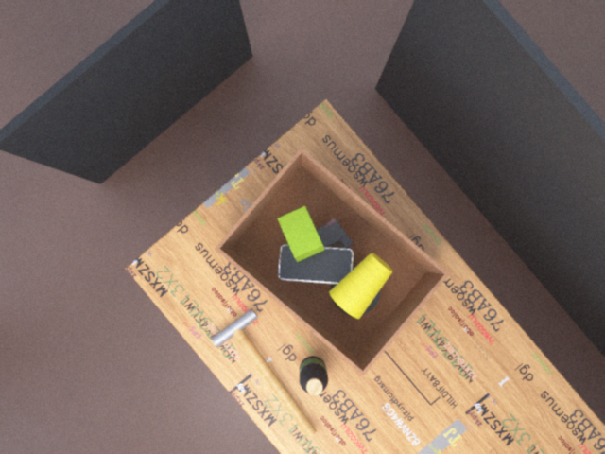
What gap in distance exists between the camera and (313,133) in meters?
1.716

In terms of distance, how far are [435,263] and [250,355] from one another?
468mm

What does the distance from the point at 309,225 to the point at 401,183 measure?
865 mm

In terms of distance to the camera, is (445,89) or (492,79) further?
(445,89)

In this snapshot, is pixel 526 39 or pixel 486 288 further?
pixel 486 288

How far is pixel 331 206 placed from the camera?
170.7cm

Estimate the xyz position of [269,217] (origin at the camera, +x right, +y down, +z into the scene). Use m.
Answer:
(-0.073, -0.022, 1.706)

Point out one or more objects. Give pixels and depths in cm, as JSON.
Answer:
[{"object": "hammer", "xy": [263, 366], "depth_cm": 167.3}, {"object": "bottle", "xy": [313, 375], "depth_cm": 151.9}]

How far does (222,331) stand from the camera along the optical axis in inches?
66.07

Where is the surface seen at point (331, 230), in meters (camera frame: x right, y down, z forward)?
(0.061, 0.007, 1.627)

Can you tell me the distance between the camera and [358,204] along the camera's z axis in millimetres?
1543

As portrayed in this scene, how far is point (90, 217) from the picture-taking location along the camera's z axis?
7.635 ft

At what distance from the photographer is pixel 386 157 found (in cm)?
233.5

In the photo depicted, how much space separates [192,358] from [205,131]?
690 millimetres

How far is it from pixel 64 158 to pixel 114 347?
0.685 m

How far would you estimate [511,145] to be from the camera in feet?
5.406

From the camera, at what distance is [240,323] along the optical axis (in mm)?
1675

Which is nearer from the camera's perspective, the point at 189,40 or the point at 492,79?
the point at 492,79
